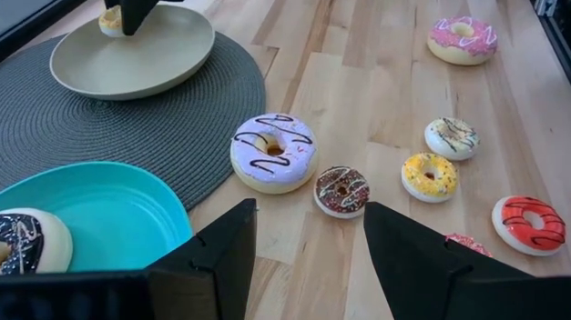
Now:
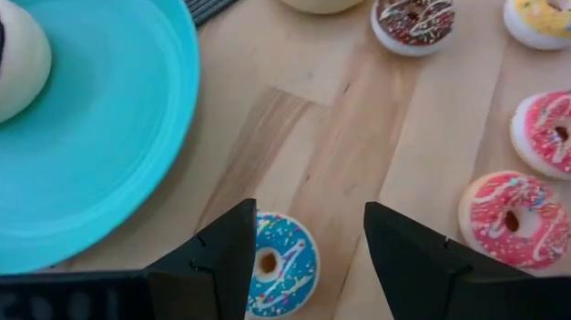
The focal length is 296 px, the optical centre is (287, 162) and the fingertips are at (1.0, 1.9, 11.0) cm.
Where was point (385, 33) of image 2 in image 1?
[325, 206]
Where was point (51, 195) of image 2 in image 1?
out of view
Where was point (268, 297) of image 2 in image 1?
out of view
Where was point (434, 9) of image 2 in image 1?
[354, 186]
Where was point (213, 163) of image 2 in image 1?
out of view
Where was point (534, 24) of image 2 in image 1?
[420, 189]
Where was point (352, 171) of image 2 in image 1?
[317, 316]
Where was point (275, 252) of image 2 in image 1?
out of view
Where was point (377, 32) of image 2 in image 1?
[319, 205]
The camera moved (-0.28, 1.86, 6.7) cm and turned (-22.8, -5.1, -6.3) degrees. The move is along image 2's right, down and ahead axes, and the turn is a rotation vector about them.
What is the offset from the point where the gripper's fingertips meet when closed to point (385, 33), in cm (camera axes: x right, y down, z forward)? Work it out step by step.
Same point in image 1: (325, 206)
Lens distortion: small
Without the rotation = (325, 206) rotated by (22.8, 5.1, 6.3) degrees = (355, 92)
Disparity in y = 92 - 33 = 59 px
Pixels from centre = 92 - 162 = -70 px
Depth = (focal length * move down - pixels from centre * move ahead) / disparity = (296 * 1.86 - (-70) * 6.7) / 59 = (550.56 - (-469)) / 59 = 1019.56 / 59 = 17.3 cm
Right of the camera = (x - centre x) * depth / focal length = (385 - 287) * 17.3 / 296 = 5.7 cm
Down from the camera = (y - centre y) * depth / focal length = (33 - 162) * 17.3 / 296 = -7.5 cm
Offset = (right, down, depth) - fingertips = (5.7, -7.5, 17.3) - (1.0, 1.9, 11.0) = (4.7, -9.4, 6.3) cm
If I closed now, would that point be between the fingertips? no
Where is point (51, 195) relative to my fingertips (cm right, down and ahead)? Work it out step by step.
Same point in image 1: out of view, so can't triangulate
Estimated depth ≈ 16.2 cm
Right of the camera ≈ -13.1 cm
Down from the camera ≈ 1.9 cm
Offset = (right, down, depth) - fingertips = (-13.1, 1.9, 16.2) - (1.0, 1.9, 11.0) = (-14.1, 0.0, 5.2) cm
If I closed now, would that point be between the fingertips? no
